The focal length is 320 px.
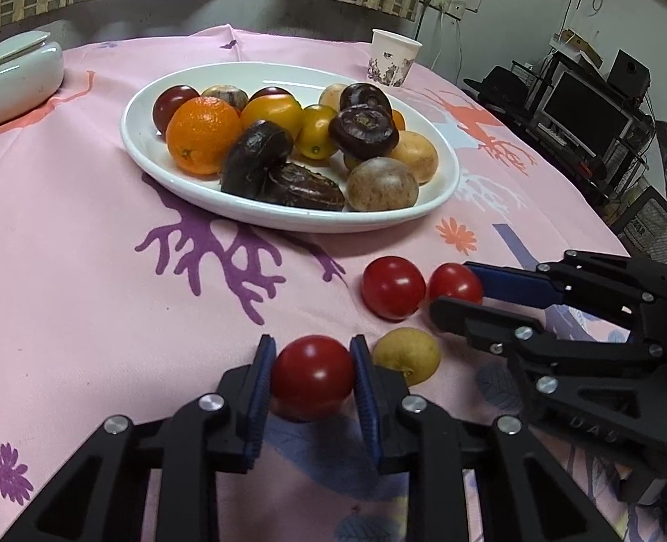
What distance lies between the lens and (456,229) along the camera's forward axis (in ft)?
0.72

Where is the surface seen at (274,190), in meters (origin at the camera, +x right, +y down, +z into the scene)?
(-0.028, -0.038, 0.146)

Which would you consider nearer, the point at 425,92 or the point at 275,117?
the point at 275,117

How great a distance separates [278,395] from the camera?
0.333ft

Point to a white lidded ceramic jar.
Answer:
[17,80]

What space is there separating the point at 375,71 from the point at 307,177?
0.33 meters

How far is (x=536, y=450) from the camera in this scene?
0.187ft

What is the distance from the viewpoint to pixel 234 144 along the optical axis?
139mm

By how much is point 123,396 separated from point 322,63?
459 mm

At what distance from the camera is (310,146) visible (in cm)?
19.5

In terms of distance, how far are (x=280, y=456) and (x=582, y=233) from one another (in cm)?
36.7

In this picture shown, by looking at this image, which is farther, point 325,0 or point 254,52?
point 325,0

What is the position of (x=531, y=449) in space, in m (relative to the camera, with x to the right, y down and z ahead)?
(0.049, 0.043, 0.058)

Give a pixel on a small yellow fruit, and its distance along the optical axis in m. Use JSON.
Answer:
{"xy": [408, 356], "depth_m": 0.123}

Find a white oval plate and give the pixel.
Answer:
(145, 150)

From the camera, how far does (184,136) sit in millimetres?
147

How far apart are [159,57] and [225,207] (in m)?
0.34

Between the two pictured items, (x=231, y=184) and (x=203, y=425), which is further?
(x=231, y=184)

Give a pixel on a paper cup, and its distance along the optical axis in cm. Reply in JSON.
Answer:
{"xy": [393, 56], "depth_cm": 34.8}

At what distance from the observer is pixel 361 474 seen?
0.10 meters

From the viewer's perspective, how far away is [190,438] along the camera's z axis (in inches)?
2.44

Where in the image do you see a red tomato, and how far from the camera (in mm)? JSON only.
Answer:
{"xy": [312, 377], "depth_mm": 98}
